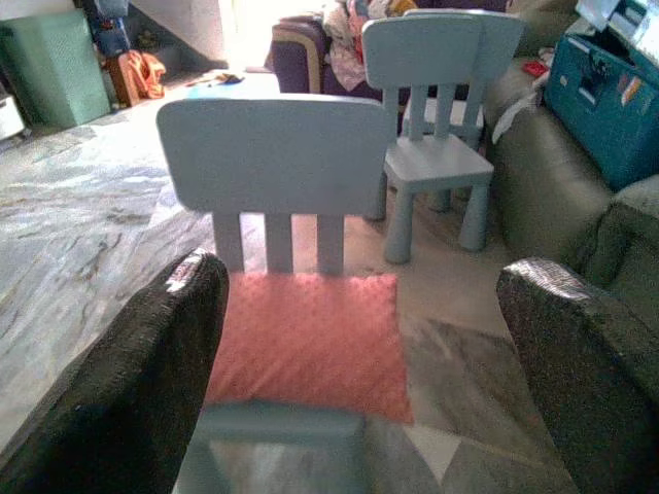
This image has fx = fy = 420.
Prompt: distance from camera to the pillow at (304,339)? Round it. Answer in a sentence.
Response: From where the picture was taken, the pillow at (304,339) is about 60 cm away.

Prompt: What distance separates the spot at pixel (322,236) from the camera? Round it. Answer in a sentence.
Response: The z-distance from the camera to the spot at pixel (322,236) is 72 cm.

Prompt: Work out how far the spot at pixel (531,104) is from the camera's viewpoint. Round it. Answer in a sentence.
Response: Along the camera's viewing axis, the spot at pixel (531,104) is 120 cm out.

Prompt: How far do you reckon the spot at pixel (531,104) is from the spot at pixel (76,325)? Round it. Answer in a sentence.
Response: The estimated distance from the spot at pixel (76,325) to the spot at pixel (531,104) is 143 cm.

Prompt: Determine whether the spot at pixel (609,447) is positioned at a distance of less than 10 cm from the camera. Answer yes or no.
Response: yes

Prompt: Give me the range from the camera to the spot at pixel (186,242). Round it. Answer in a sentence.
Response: The spot at pixel (186,242) is at a depth of 145 cm.

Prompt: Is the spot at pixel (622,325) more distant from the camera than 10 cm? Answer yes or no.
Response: no

